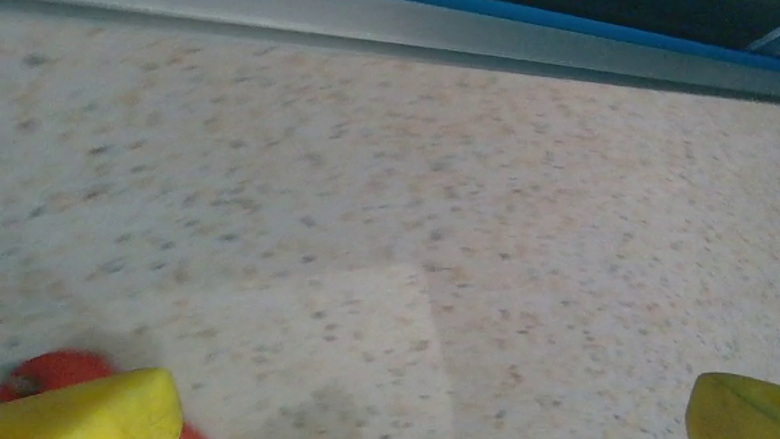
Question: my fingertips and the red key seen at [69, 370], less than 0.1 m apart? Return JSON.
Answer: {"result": true}

